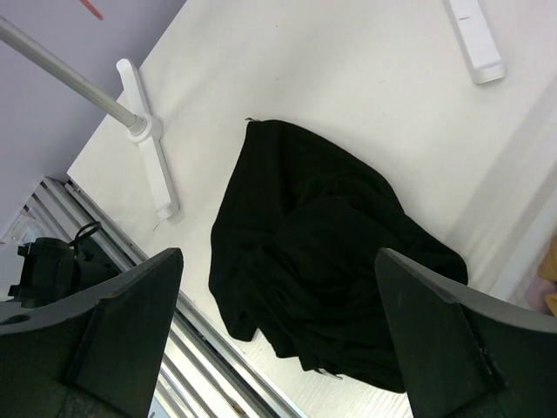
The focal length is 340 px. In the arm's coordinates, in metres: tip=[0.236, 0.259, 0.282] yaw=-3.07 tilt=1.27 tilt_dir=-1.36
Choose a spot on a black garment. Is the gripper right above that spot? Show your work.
Black garment: at (306, 218)
Spot straight below the gripper: (367, 304)
Gap right in the picture ~ -0.054 m
Gap up in the picture ~ 0.092 m
Picture right, in the arm's axes = (cos(yaw), sin(yaw)) = (cos(-3.07), sin(-3.07)) = (-0.997, -0.072)
Picture up, in the arm's axes = (-sin(yaw), cos(yaw)) = (0.072, -0.997)
Move = gap right * picture right + gap up * picture up = -0.054 * (-0.997, -0.072) + 0.092 * (0.072, -0.997) = (0.060, -0.088) m
Target = tip + move = (0.236, 0.259) + (0.060, -0.088) = (0.296, 0.171) m
Length of the move = sqrt(0.060**2 + (-0.088)**2) = 0.107 m
Lined up (within 0.02 m)? 0.107 >= 0.02, so no
